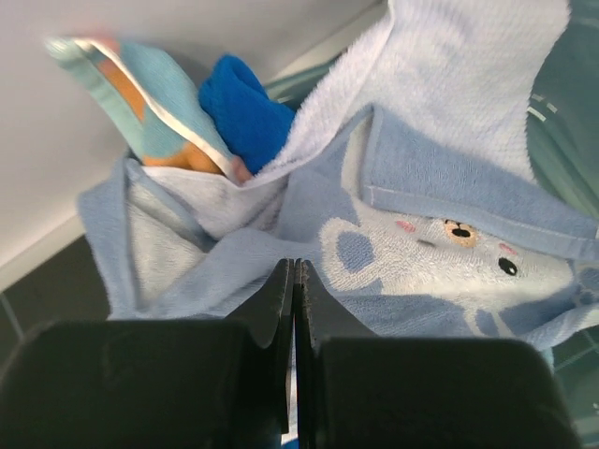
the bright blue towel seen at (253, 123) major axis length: 63mm
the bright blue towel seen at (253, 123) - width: 38mm
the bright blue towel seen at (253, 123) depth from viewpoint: 226mm
